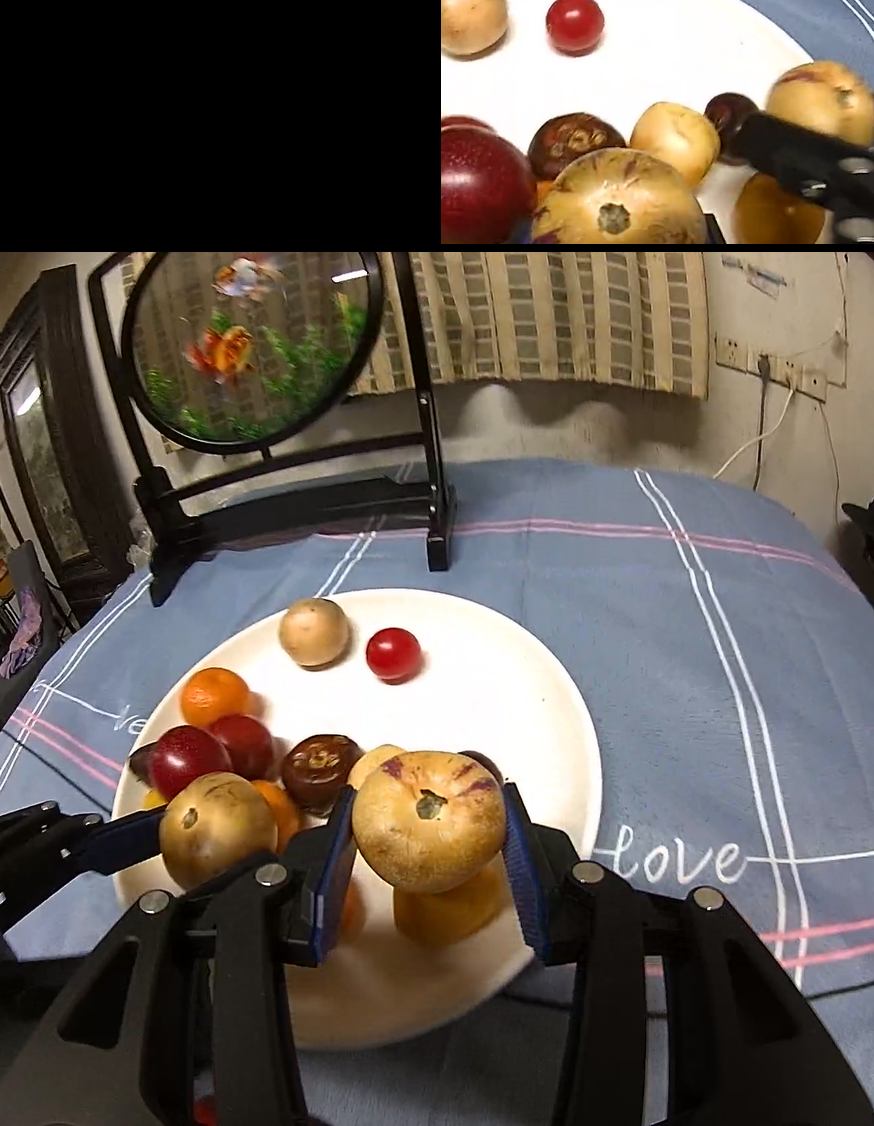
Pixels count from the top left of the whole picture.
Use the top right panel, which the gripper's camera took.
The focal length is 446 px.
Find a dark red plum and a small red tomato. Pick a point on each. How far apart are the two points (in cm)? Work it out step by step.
Dark red plum: at (470, 187), depth ≈ 11.7 cm
Small red tomato: at (575, 24), depth ≈ 22.4 cm
Difference in the image plane ≈ 6.8 cm
Depth difference = 22.4 − 11.7 = 10.7 cm
Total distance = √(difference in the image plane² + depth difference²) = √(6.8² + 10.7²) = 12.7 cm
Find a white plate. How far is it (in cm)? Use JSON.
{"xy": [687, 28], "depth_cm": 24.5}
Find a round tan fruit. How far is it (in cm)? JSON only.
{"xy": [619, 223], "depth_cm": 9.9}
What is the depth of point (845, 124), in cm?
12.0
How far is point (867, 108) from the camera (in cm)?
12.5
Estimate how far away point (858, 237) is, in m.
0.062
